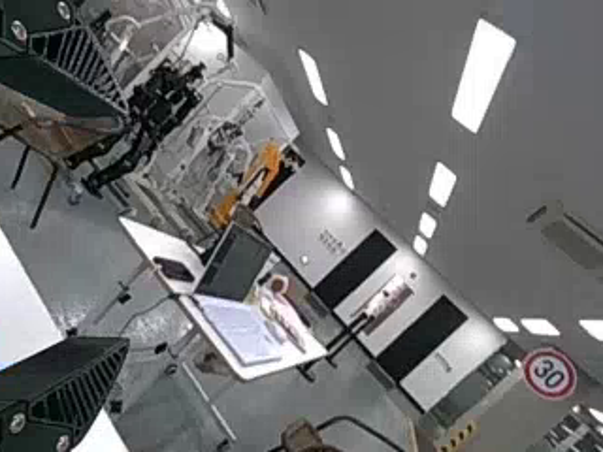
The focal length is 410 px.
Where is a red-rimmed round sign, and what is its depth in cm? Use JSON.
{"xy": [551, 371], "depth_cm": 394.5}
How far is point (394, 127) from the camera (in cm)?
498.4
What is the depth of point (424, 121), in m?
4.259
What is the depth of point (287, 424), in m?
3.012
